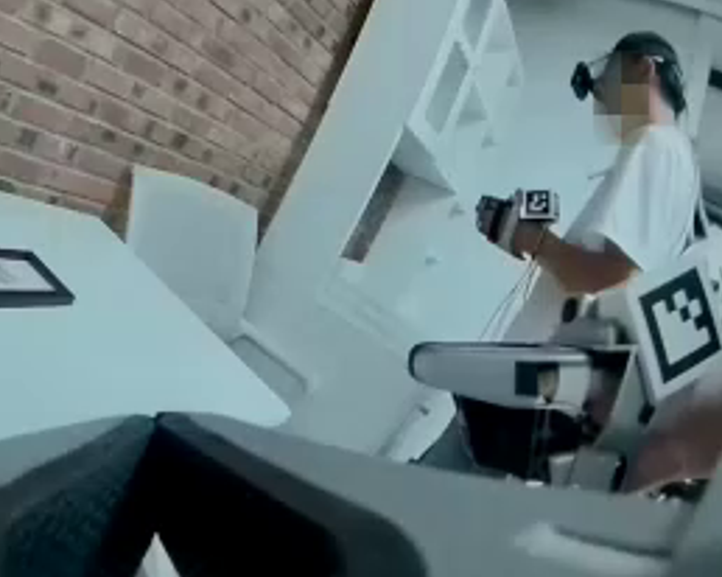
Out of the point at (239, 144) and the point at (530, 18), which one is the farther away?
the point at (530, 18)
farther from camera: the point at (43, 189) or the point at (202, 110)?
the point at (202, 110)
How do the point at (202, 77) and the point at (477, 385) compare, which is closer to the camera?
the point at (477, 385)
How far into the scene is the point at (34, 149), counting from the camera? Give it in inches.
~23.6 inches
how far is it the point at (477, 385) to the point at (202, 110)
Give it in inches.
~35.6 inches
